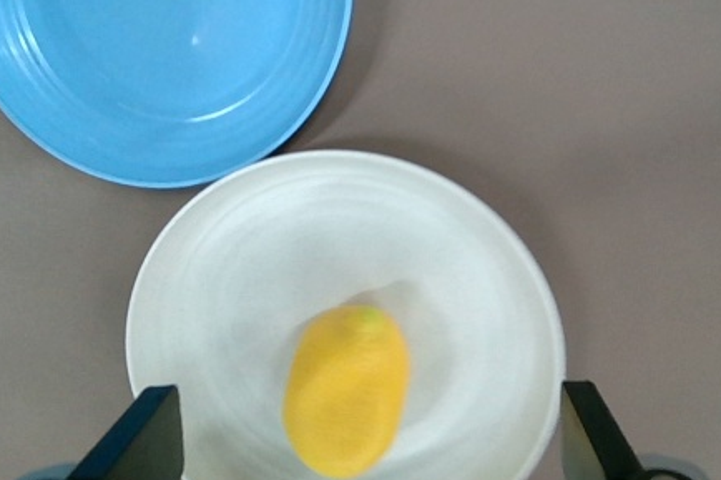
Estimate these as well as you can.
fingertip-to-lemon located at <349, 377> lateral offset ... left: 18 mm
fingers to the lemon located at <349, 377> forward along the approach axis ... 128 mm
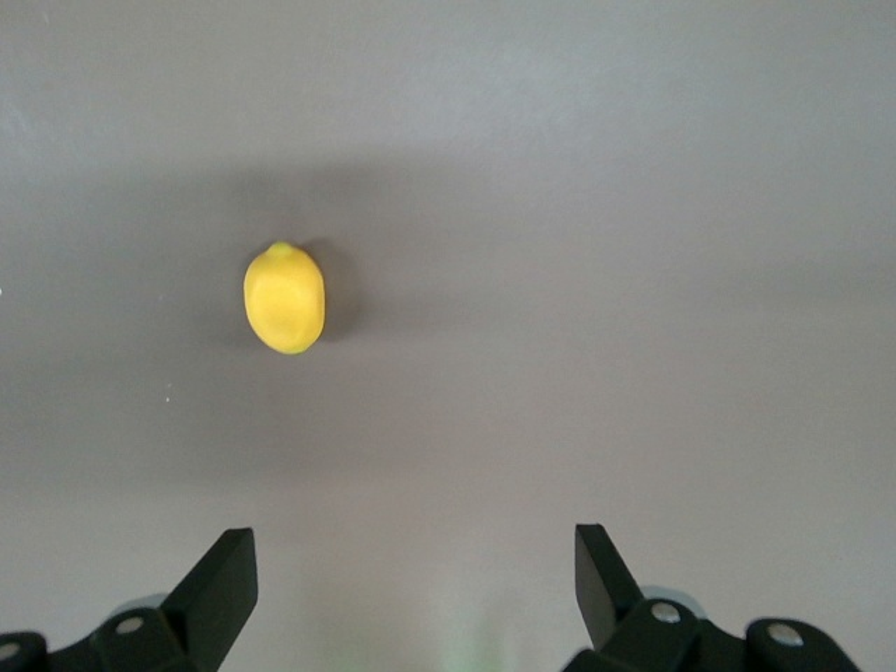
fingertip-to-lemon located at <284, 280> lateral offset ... left: 114 mm
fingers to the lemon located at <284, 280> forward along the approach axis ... 261 mm
